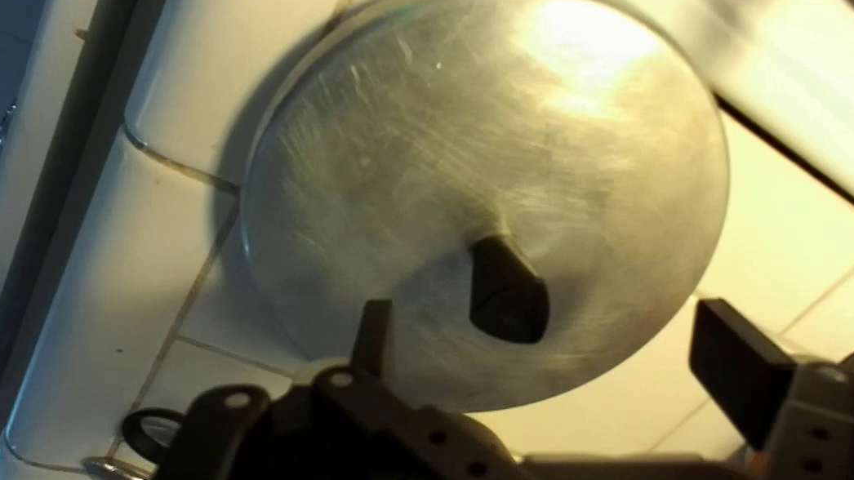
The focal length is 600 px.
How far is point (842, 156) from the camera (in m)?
0.22
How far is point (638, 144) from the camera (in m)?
0.17
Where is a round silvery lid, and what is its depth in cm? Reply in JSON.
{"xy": [491, 125], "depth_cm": 16.5}
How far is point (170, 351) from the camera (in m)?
0.22
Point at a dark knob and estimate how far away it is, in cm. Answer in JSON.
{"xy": [509, 288], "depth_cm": 15.7}
